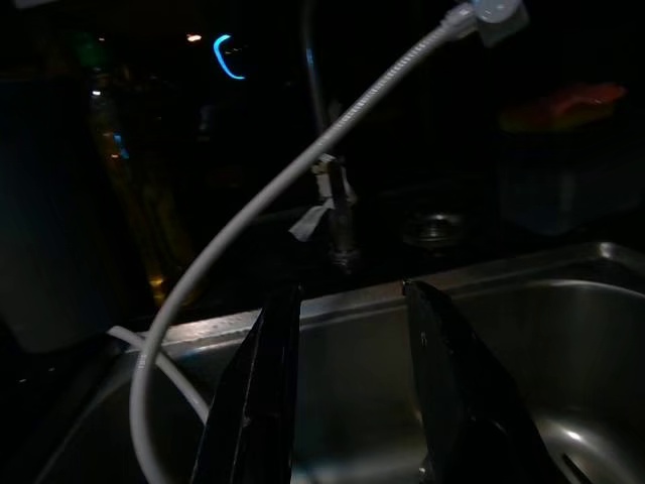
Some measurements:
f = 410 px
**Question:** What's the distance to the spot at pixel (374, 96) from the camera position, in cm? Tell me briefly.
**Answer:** Roughly 34.9 centimetres.

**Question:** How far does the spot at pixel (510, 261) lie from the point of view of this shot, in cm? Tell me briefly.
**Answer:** 41.2 centimetres or so.

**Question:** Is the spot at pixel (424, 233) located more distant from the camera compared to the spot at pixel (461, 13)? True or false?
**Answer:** True.

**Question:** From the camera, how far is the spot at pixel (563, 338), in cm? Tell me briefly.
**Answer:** The camera is 39.6 centimetres from the spot at pixel (563, 338).

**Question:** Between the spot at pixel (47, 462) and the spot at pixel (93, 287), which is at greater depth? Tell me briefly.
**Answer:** The spot at pixel (93, 287) sits farther back.

